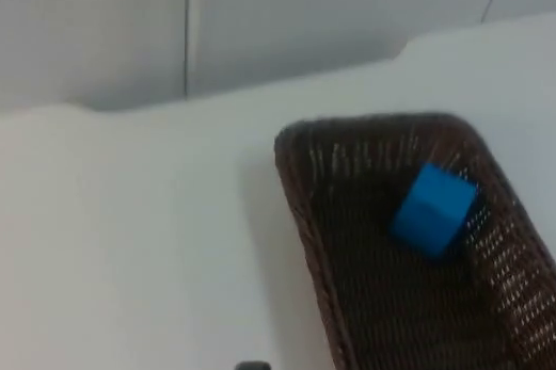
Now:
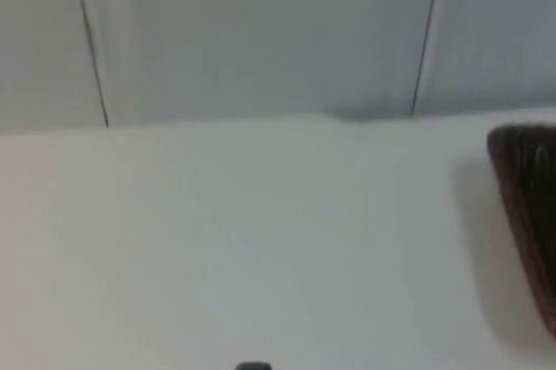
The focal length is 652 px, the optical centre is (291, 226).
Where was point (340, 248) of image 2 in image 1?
[97, 324]
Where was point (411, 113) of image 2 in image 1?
[184, 91]
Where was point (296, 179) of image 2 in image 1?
[30, 215]
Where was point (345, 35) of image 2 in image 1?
[75, 1]
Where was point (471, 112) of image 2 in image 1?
[257, 79]
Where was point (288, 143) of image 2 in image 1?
[17, 155]
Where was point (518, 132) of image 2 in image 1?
[310, 132]
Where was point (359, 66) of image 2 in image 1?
[103, 39]
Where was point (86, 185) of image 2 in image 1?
out of view
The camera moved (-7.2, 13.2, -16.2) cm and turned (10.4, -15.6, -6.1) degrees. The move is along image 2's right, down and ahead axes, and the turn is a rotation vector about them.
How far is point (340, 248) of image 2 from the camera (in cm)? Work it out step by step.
Same point in image 1: (97, 324)
Lens distortion: small
Without the rotation = (97, 324) rotated by (-10.4, 15.6, 6.1) degrees = (261, 431)
Disparity in y = 431 − 248 = 183 px
Pixels from centre = 431 − 226 = 205 px
Depth = (focal length × move down − pixels from centre × move ahead) / disparity = (652 × 13.2 − 205 × (-16.2)) / 183 = (8606.4 − (-3321)) / 183 = 11927.4 / 183 = 65.2 cm
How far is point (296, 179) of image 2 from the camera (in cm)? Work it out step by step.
Same point in image 1: (30, 215)
Lens distortion: small
Without the rotation = (30, 215) rotated by (-10.4, 15.6, 6.1) degrees = (215, 314)
Disparity in y = 314 − 179 = 135 px
Pixels from centre = 314 − 226 = 88 px
Depth = (focal length × move down − pixels from centre × move ahead) / disparity = (652 × 13.2 − 88 × (-16.2)) / 135 = (8606.4 − (-1425.6)) / 135 = 10032 / 135 = 74.3 cm
